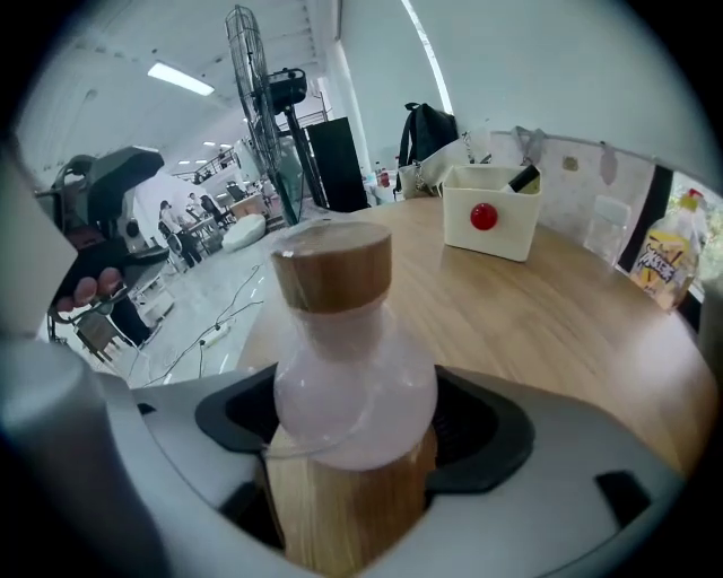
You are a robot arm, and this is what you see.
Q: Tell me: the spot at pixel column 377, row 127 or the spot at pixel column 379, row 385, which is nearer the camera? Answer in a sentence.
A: Measured from the camera, the closer of the spot at pixel column 377, row 127 and the spot at pixel column 379, row 385 is the spot at pixel column 379, row 385.
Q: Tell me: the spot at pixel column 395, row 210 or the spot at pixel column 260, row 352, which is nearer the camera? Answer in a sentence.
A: Measured from the camera, the closer of the spot at pixel column 395, row 210 and the spot at pixel column 260, row 352 is the spot at pixel column 260, row 352.
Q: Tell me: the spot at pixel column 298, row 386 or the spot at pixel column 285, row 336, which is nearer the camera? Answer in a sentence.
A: Measured from the camera, the closer of the spot at pixel column 298, row 386 and the spot at pixel column 285, row 336 is the spot at pixel column 298, row 386.
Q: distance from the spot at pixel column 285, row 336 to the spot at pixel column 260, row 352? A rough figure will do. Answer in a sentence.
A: As the crow flies, the spot at pixel column 285, row 336 to the spot at pixel column 260, row 352 is 3 centimeters.
